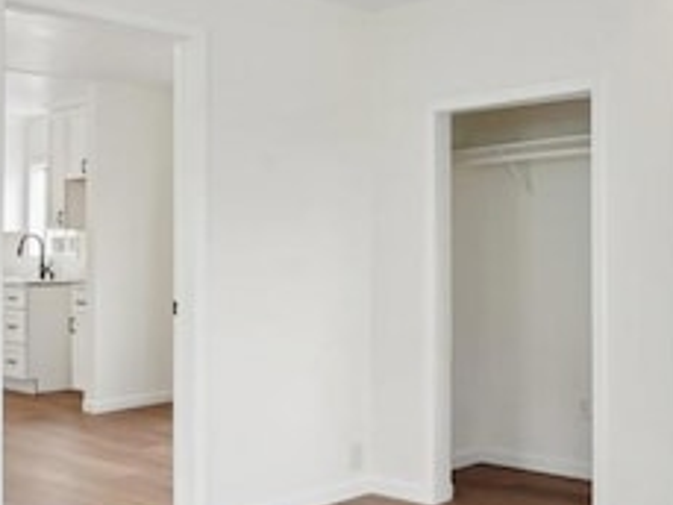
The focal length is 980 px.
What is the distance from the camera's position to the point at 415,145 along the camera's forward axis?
5008mm

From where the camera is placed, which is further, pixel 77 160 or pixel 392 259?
pixel 77 160

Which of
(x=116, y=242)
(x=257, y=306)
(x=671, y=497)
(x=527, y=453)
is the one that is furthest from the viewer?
(x=116, y=242)

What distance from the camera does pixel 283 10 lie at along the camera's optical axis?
481 cm

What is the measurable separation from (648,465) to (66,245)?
6566 mm

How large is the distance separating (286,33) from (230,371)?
5.41 feet

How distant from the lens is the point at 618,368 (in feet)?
13.6

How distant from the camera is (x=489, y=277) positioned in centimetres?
581

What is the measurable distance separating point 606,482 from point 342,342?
5.10 feet

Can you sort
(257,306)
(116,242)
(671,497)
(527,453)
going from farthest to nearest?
1. (116,242)
2. (527,453)
3. (257,306)
4. (671,497)

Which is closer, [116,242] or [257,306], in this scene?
[257,306]

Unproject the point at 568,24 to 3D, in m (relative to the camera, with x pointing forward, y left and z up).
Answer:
(4.33, -1.06, 1.03)

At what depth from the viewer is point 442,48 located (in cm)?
488

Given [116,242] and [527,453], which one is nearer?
[527,453]

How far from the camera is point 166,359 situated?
829cm

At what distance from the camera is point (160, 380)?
27.0 ft

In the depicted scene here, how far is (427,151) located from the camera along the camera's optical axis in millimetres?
4951

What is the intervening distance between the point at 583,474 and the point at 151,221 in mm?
4260

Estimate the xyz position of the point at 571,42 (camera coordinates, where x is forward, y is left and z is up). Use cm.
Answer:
(433, -107, 95)

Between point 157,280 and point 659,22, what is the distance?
520 centimetres

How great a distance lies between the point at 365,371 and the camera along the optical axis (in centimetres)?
519

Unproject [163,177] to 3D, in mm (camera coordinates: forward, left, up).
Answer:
(8329, 1392, 624)

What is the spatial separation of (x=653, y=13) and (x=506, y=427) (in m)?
2.74
